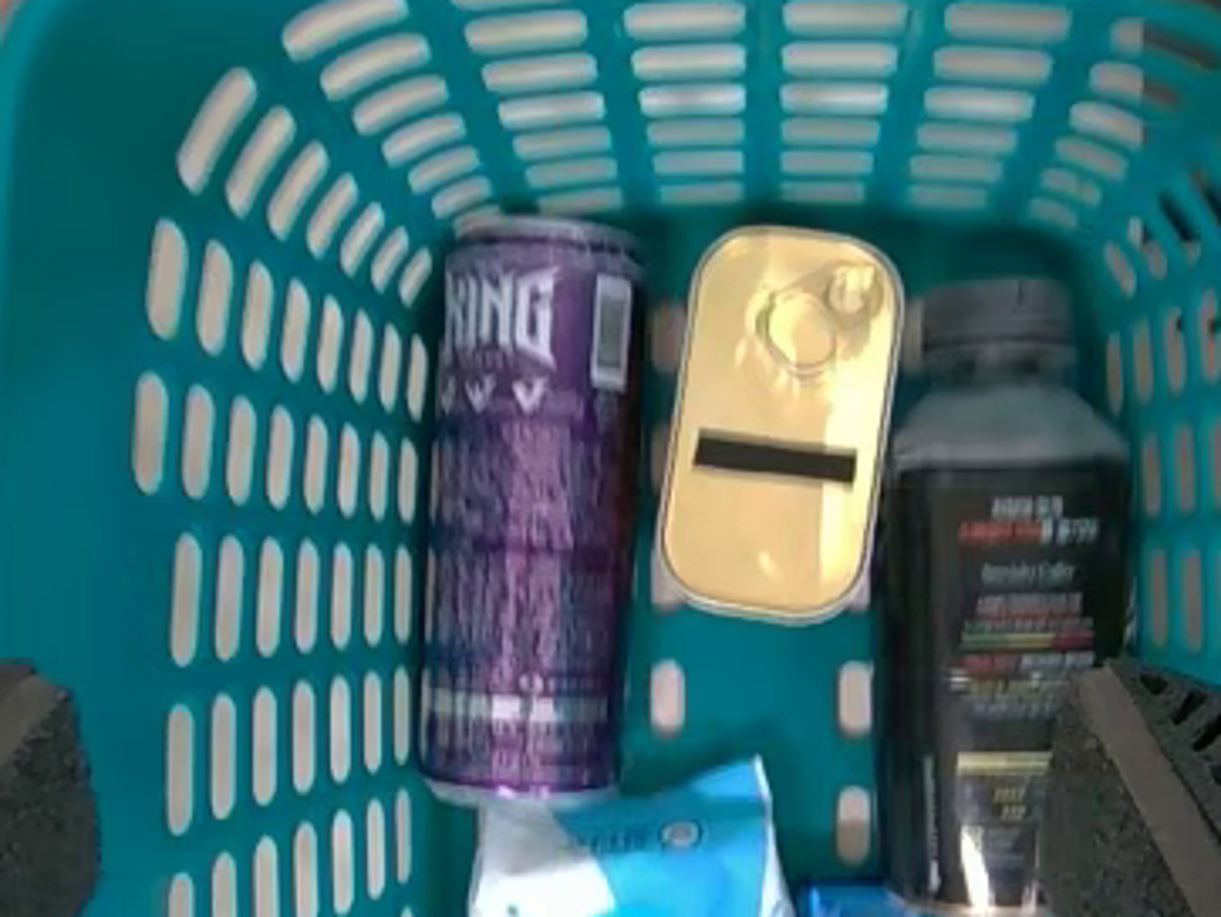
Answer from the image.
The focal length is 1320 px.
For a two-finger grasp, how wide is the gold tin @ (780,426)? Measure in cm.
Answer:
roughly 5.7 cm
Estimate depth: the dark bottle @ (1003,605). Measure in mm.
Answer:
roughly 327 mm
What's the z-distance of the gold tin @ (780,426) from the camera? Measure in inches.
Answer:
roughly 13.8 in
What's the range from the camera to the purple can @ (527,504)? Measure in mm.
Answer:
roughly 345 mm
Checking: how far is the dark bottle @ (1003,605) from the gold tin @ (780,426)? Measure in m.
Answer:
roughly 0.074 m
